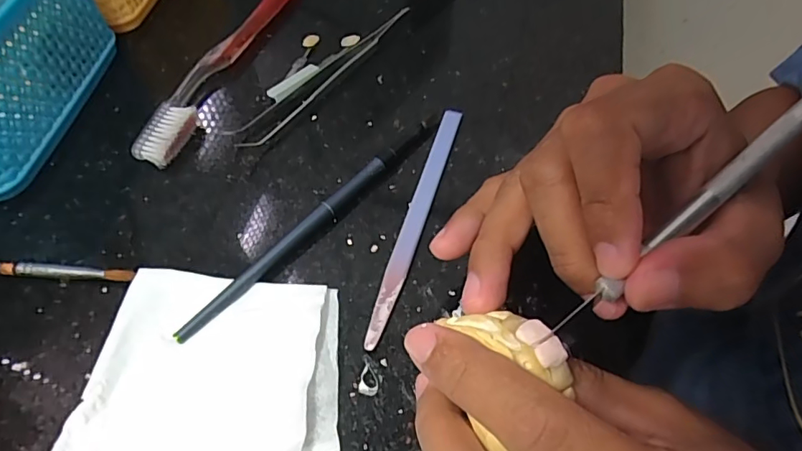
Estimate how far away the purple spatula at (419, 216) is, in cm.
23.9
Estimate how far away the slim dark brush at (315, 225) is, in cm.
23.5
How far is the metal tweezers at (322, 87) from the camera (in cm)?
28.6
